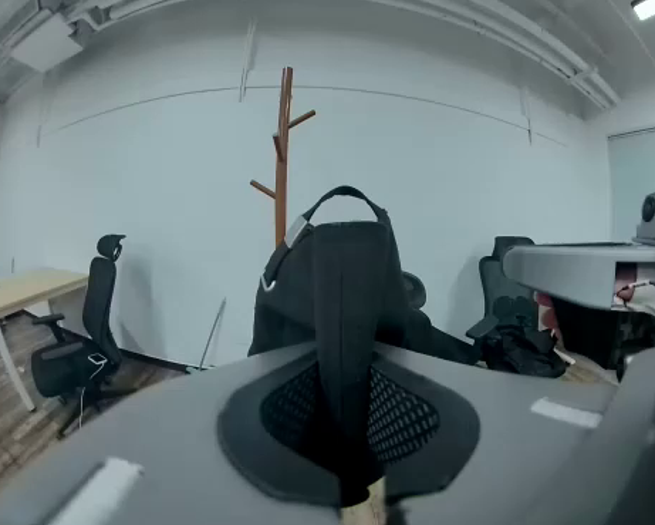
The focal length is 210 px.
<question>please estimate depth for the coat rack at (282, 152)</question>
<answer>Maybe 0.55 m.</answer>
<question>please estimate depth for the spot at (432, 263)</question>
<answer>Maybe 1.47 m.</answer>
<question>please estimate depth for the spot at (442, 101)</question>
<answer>Maybe 1.25 m.</answer>
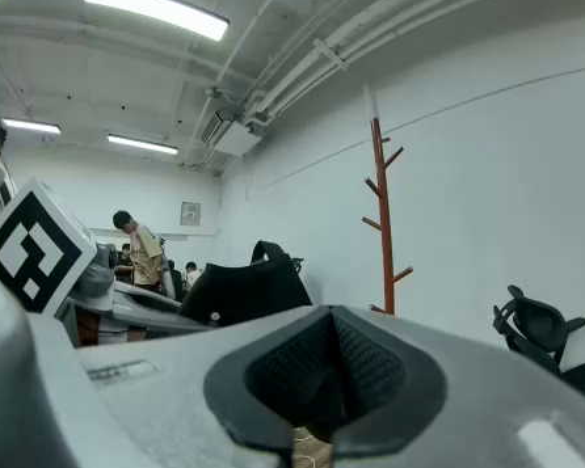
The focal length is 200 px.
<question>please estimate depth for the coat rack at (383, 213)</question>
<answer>Maybe 0.60 m.</answer>
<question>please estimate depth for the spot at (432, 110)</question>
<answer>Maybe 1.04 m.</answer>
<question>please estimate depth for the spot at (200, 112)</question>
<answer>Maybe 3.03 m.</answer>
